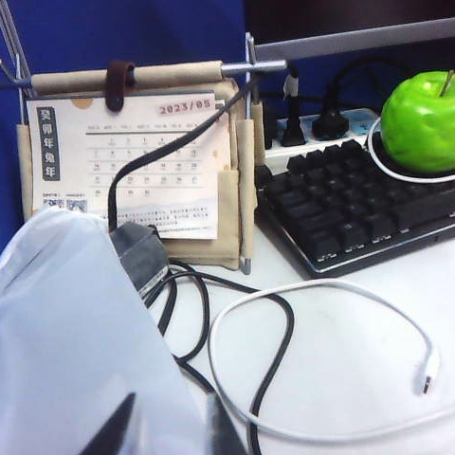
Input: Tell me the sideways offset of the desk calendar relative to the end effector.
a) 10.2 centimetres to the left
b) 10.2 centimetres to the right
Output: a
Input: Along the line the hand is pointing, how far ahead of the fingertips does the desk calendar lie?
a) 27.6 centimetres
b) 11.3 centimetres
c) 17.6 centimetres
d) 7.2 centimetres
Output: a
